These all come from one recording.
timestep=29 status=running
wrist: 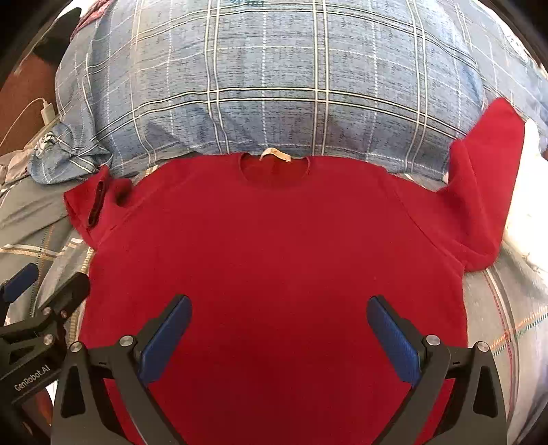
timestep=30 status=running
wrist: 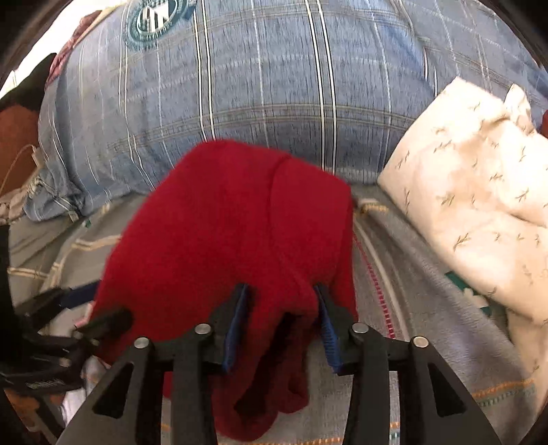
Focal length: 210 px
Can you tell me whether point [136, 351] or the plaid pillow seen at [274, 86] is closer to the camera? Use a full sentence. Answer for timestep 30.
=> From the camera's viewpoint, the closer of point [136, 351] and the plaid pillow seen at [274, 86] is point [136, 351].
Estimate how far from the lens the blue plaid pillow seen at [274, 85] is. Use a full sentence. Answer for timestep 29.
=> Measured from the camera, the blue plaid pillow seen at [274, 85] is 9.4 in away.
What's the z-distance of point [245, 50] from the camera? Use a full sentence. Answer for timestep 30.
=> Measured from the camera, point [245, 50] is 7.1 in away.
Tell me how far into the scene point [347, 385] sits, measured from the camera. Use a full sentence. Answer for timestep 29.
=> Point [347, 385] appears at a camera distance of 3.8 in.
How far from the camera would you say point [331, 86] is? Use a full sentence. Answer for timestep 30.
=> Point [331, 86] sits 7.4 in from the camera.
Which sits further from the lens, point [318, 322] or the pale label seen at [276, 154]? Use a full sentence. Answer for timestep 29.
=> Of the pale label seen at [276, 154] and point [318, 322], the camera is farther from the pale label seen at [276, 154].
